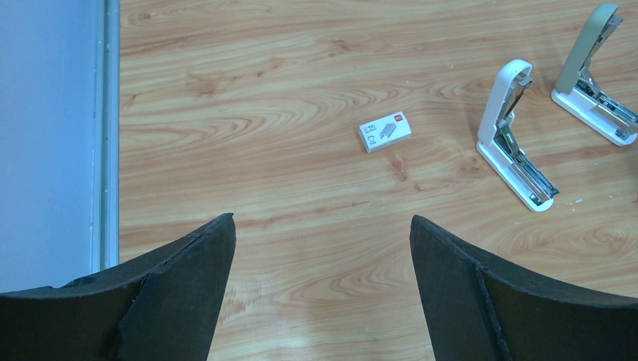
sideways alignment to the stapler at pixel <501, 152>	right 196 mm
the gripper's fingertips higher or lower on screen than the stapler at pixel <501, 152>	lower
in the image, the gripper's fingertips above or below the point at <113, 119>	below
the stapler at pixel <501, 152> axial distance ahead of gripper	172 mm
